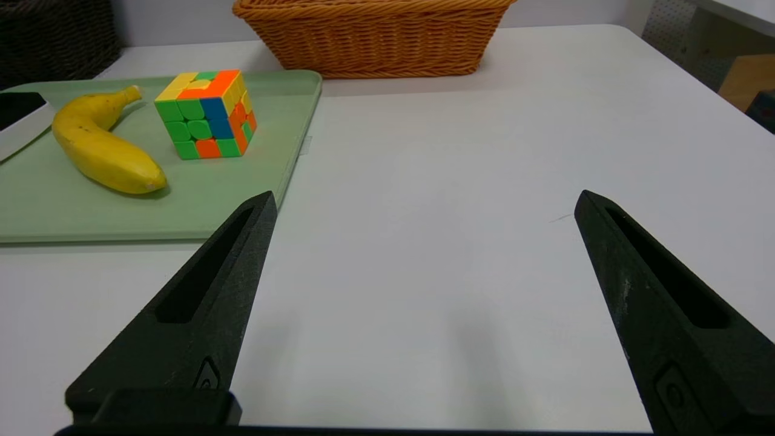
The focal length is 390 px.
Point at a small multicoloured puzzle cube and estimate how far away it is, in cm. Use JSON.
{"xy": [203, 103], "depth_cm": 30.3}
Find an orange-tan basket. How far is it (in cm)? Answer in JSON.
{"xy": [346, 38], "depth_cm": 41.1}
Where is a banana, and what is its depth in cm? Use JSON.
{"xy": [111, 161], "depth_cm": 28.7}
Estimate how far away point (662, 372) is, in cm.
7.6
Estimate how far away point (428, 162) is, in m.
0.322
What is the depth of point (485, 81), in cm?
43.6
